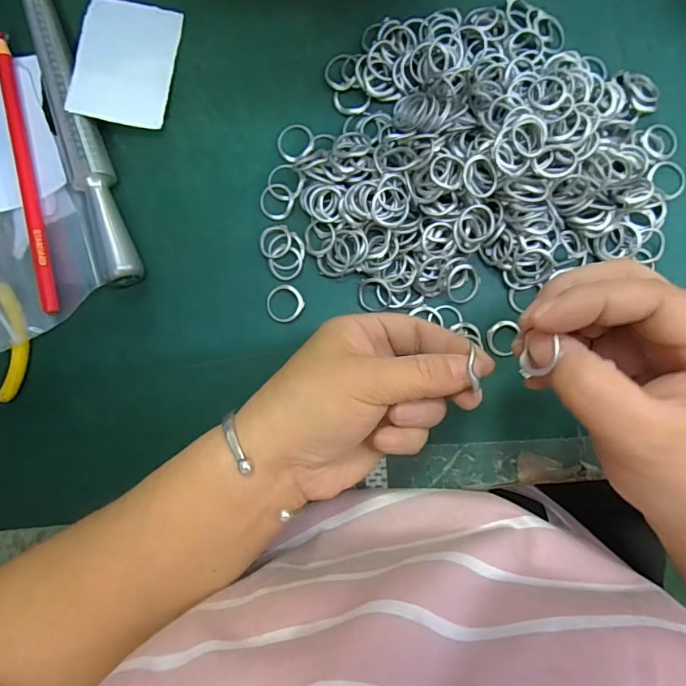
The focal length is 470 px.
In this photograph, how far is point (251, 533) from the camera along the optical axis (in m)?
0.212

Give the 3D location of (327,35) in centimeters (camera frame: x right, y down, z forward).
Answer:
(-0.9, -18.1, 27.5)

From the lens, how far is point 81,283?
0.277m

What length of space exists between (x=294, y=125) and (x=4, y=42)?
0.576 ft

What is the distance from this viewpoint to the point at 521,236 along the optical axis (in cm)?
25.4

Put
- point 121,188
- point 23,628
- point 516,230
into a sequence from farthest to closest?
point 121,188
point 516,230
point 23,628

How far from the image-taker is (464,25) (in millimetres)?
266

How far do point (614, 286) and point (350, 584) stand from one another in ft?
0.516

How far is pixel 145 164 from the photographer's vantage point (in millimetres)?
282

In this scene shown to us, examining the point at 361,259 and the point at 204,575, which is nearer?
the point at 204,575

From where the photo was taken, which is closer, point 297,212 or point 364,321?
point 364,321

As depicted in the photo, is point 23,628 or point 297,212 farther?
point 297,212

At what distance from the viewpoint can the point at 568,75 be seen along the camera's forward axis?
0.837ft

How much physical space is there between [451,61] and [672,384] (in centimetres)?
20.6

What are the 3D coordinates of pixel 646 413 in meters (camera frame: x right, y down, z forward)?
(0.104, 0.024, 0.160)

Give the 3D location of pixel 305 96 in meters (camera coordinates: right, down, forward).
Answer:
(-0.022, -0.146, 0.277)

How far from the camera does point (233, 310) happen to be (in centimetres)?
27.6

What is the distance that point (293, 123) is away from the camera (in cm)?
27.6

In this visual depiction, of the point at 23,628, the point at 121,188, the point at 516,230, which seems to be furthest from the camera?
the point at 121,188

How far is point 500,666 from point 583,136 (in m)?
0.250

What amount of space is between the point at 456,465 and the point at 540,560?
0.064 meters

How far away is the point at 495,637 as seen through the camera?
18.4 cm

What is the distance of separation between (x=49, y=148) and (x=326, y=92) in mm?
167
